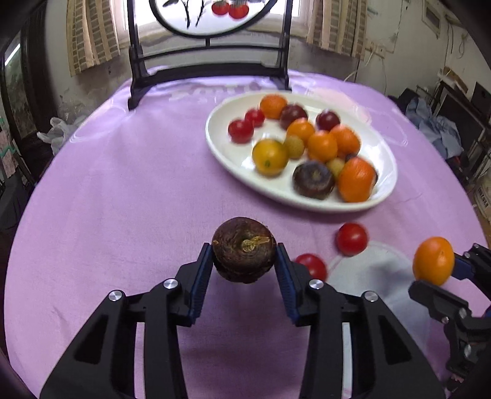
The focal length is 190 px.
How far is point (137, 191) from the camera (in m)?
0.183
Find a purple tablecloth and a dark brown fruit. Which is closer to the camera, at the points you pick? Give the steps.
Purple tablecloth: at (123, 190), depth ~ 18.2 cm
Dark brown fruit: at (244, 253), depth ~ 10.9 cm
Depths: 10.9 < 18.2
Answer: dark brown fruit
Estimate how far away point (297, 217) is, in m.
0.173
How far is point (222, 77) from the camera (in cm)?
40.2
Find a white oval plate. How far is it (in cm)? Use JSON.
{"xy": [388, 184], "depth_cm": 16.5}
